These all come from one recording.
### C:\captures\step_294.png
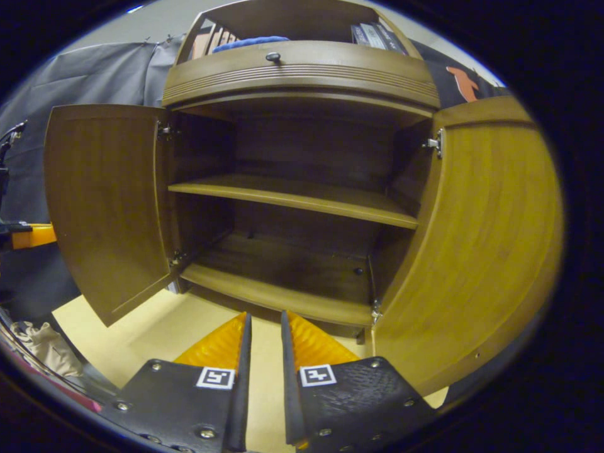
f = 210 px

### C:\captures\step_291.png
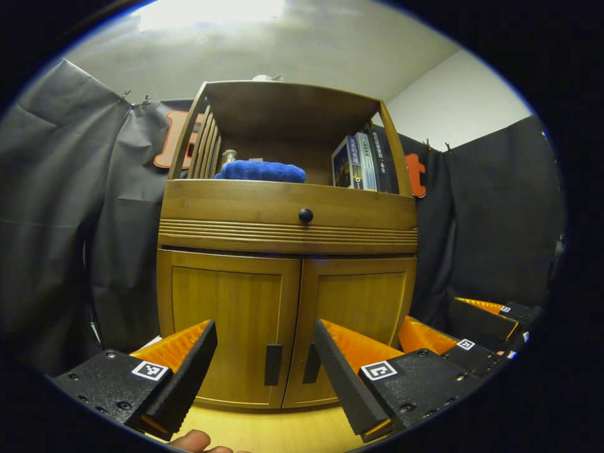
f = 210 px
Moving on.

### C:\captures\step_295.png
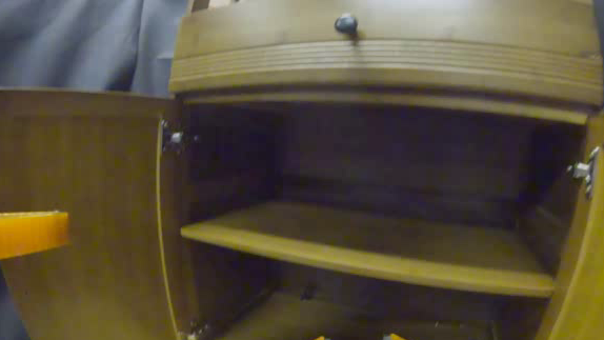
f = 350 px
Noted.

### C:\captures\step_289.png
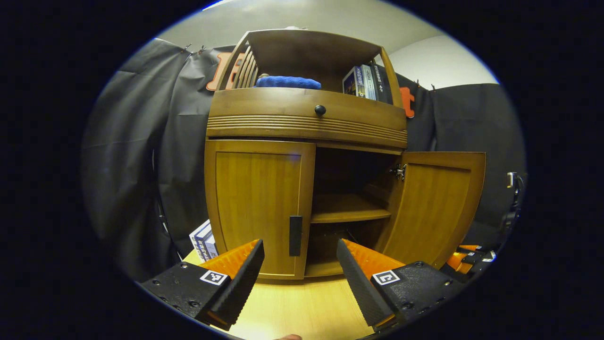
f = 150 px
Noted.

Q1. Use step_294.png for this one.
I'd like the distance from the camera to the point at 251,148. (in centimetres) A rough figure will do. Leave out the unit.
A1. 58

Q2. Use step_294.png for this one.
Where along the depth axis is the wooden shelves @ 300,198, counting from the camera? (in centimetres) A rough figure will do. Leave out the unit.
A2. 37

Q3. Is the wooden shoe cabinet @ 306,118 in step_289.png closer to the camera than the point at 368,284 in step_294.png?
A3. Yep.

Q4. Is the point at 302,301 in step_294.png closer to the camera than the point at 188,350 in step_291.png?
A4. Nope.

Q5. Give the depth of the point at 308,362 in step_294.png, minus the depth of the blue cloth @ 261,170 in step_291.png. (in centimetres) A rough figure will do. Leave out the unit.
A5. -31

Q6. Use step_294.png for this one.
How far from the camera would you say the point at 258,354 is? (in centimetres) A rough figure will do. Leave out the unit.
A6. 42

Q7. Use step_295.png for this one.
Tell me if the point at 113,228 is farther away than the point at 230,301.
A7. Nope.

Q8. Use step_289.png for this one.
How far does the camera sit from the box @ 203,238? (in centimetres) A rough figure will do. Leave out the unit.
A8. 34

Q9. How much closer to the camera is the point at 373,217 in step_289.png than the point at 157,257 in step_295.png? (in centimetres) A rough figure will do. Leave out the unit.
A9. 7

